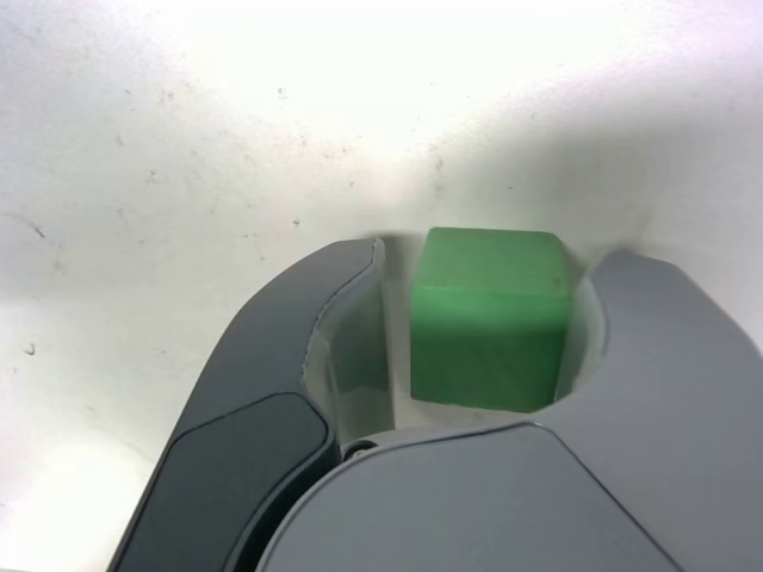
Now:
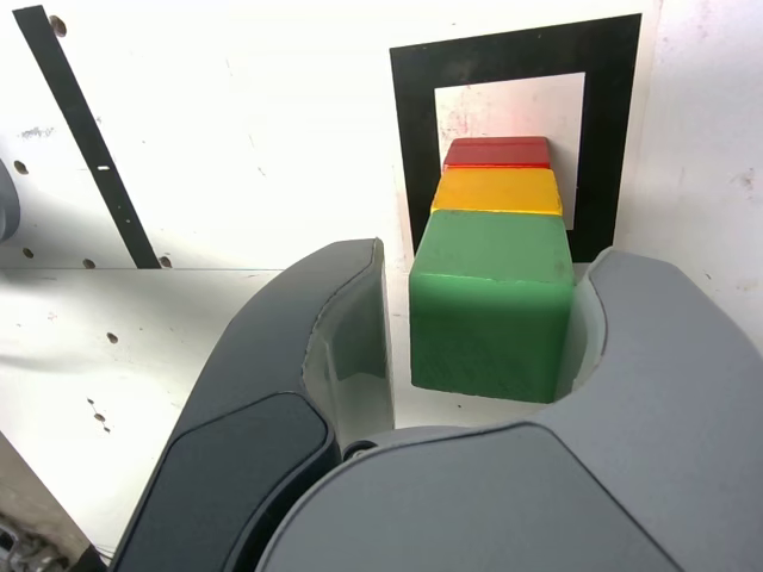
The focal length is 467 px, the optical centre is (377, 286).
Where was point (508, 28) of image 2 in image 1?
out of view
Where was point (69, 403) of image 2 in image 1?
out of view
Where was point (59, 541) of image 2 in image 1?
out of view
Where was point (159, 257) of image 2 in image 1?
out of view
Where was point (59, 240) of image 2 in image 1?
out of view
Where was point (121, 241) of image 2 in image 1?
out of view
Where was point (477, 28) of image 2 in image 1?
out of view
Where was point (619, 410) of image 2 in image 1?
on the gripper
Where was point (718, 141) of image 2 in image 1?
out of view
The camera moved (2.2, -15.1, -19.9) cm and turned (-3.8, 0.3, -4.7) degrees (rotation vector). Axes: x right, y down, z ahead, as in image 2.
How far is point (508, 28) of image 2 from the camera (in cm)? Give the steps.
Match in image 1: out of view, so can't triangulate
Estimated depth: about 18.5 cm
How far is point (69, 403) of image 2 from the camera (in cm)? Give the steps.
Match in image 1: out of view, so can't triangulate
Estimated depth: about 42.4 cm
